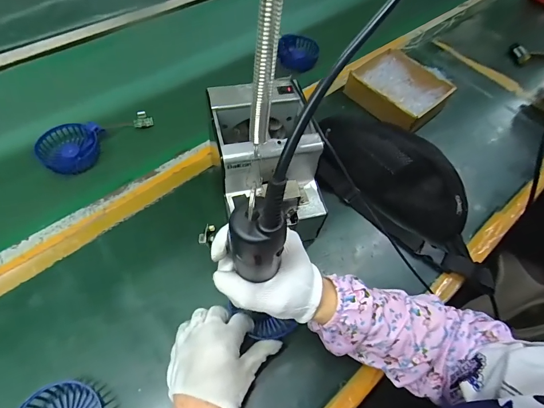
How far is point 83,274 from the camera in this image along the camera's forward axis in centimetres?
44.5

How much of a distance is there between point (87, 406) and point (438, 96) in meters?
0.682

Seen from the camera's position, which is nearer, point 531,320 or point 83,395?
point 83,395

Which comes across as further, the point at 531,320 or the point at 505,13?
the point at 531,320

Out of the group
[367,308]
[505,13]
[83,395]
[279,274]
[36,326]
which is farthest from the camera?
[505,13]

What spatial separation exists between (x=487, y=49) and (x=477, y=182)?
0.383 metres

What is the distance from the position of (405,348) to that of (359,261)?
153 mm

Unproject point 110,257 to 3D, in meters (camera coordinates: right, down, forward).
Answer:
(-0.220, 0.072, 0.461)

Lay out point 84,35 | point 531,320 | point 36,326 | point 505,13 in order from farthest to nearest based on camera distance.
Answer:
1. point 531,320
2. point 505,13
3. point 84,35
4. point 36,326

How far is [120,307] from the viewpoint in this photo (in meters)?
0.426

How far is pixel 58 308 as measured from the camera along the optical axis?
42.2 centimetres

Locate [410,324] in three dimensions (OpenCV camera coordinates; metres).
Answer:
(0.140, 0.122, 0.341)

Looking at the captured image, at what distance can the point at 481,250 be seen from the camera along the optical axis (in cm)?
48.8

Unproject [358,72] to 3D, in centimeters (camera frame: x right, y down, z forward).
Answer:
(15.6, -23.8, 61.1)

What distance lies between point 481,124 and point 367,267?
1.259ft

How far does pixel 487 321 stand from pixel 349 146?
296mm

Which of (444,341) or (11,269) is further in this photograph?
(11,269)

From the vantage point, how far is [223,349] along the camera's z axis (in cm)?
34.2

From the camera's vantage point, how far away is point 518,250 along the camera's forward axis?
0.893m

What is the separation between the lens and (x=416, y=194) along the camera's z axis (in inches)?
19.91

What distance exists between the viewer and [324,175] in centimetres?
52.7

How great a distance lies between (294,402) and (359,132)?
37.6 cm

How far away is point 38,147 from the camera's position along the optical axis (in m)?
0.522
